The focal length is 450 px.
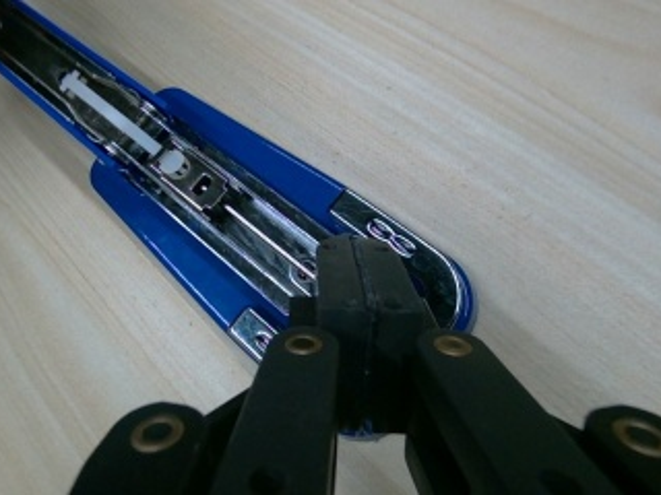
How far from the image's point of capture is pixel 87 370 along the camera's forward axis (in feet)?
0.48

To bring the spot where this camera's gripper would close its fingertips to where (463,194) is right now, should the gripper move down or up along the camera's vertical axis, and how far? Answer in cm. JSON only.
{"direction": "up", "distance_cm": 2.3}

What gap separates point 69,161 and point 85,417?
0.10m

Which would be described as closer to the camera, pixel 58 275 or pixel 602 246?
pixel 602 246

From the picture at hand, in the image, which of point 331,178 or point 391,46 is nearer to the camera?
point 331,178

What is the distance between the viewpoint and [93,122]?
0.462 ft

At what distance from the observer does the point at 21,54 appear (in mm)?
158

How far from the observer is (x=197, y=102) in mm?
157

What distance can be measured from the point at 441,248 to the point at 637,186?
5.8 centimetres

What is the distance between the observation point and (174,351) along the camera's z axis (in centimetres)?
14.2

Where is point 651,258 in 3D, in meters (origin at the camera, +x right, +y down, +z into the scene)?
(0.088, 0.003, 0.125)

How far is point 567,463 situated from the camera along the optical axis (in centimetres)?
4.9

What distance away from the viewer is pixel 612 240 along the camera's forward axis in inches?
5.06

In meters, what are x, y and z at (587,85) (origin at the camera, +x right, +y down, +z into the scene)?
(0.081, -0.051, 0.144)

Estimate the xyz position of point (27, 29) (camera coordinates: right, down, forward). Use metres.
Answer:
(-0.112, -0.081, 0.161)

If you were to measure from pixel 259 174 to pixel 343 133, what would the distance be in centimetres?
3.4

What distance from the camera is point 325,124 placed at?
0.16m

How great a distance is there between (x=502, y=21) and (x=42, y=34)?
16.5 cm

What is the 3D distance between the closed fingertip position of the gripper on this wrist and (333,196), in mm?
31

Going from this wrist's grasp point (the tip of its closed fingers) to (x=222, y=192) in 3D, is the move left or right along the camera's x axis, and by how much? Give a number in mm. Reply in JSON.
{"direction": "left", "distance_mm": 36}

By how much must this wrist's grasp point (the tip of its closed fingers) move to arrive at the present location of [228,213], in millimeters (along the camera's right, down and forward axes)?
(-35, -17, 20)

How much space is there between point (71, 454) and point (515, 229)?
154 mm

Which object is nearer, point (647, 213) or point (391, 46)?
point (647, 213)

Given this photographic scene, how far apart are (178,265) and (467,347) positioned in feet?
0.32

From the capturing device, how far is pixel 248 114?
6.44 inches
